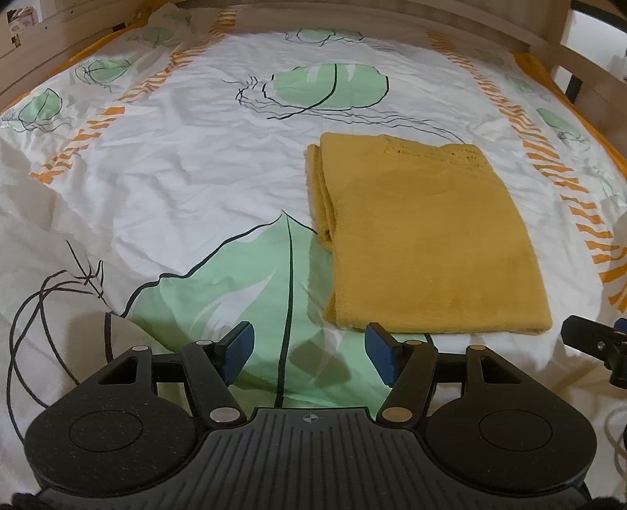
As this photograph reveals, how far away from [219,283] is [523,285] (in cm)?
24.5

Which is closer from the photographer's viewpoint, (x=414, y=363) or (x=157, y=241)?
(x=414, y=363)

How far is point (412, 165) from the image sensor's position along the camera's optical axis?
0.944 feet

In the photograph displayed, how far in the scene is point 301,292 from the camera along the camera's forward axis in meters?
0.201

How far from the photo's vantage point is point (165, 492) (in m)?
0.035

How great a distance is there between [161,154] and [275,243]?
210 mm

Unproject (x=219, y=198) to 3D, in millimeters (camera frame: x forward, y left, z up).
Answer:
(260, 84, 61)

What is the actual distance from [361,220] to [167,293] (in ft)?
0.539

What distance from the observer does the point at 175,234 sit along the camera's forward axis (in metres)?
0.234

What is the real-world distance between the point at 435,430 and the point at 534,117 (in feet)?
2.353

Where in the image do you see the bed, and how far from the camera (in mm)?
[196, 165], 292 mm

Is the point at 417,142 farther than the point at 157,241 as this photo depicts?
Yes

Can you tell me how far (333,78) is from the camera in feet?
1.484

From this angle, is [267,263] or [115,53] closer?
[267,263]

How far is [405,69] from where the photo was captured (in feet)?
1.683

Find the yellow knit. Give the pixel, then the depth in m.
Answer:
[427,243], 0.223 m

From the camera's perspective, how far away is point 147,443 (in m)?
0.046

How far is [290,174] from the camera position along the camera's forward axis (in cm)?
27.9

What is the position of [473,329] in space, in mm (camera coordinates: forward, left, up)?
(179, -115, -46)
